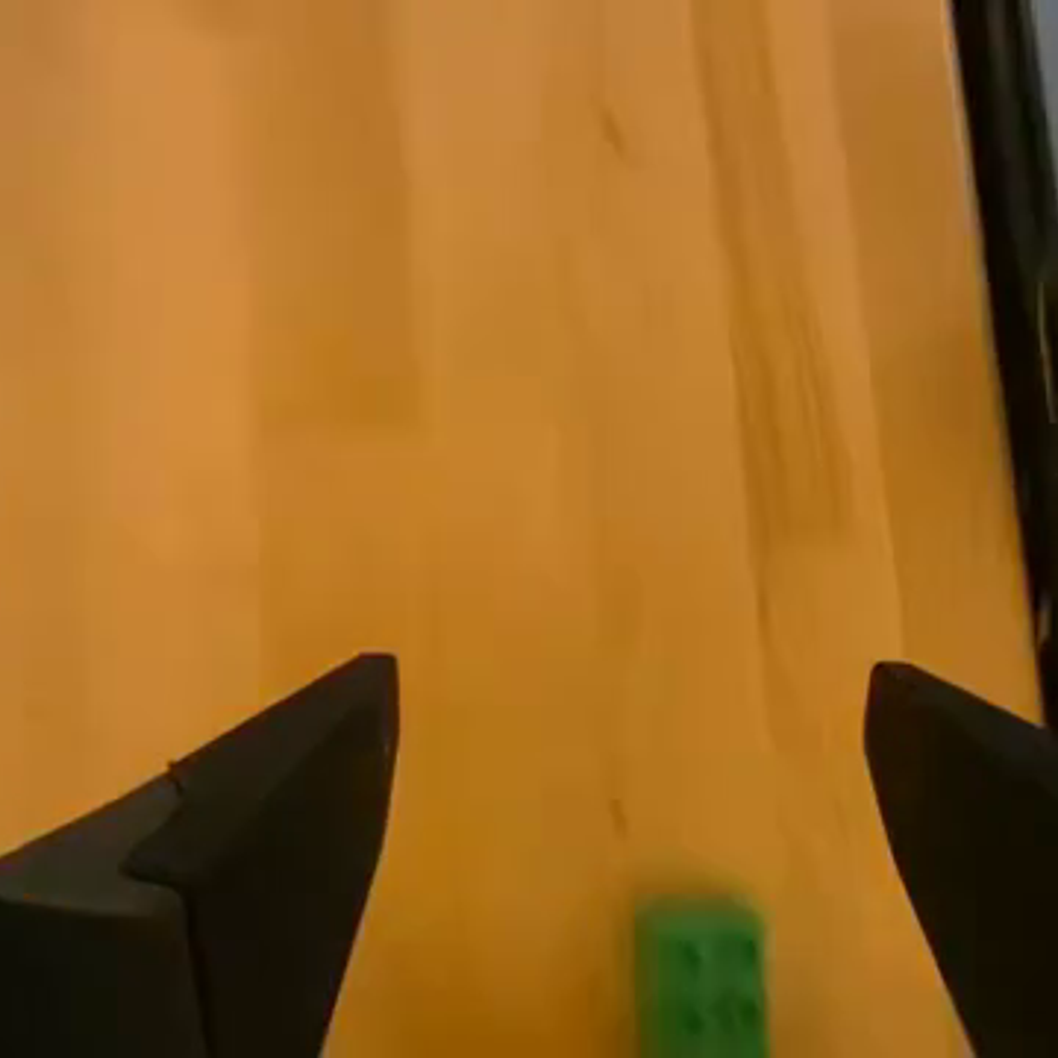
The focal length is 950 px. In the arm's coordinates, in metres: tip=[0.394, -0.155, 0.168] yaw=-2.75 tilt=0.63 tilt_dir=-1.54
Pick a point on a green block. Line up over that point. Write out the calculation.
Green block: at (703, 971)
Going straight down, the gripper lands at: (436, 743)
Offset right in the picture ≈ 0.075 m
Offset up in the picture ≈ -0.062 m
Picture right, in the arm's axes = (cos(yaw), sin(yaw)) = (cos(-2.75), sin(-2.75)) = (-0.924, -0.382)
Picture up, in the arm's axes = (-sin(yaw), cos(yaw)) = (0.382, -0.924)
Move = offset right × picture right + offset up × picture up = 0.075 × (-0.924, -0.382) + (-0.062) × (0.382, -0.924) = (-0.093, 0.029) m
Target = tip + move = (0.394, -0.155) + (-0.093, 0.029) = (0.301, -0.126) m
Length of the move = √((-0.093)² + 0.029²) = 0.097 m
Lined up to begin with (within 0.02 m)? 0.097 ≥ 0.02, so no
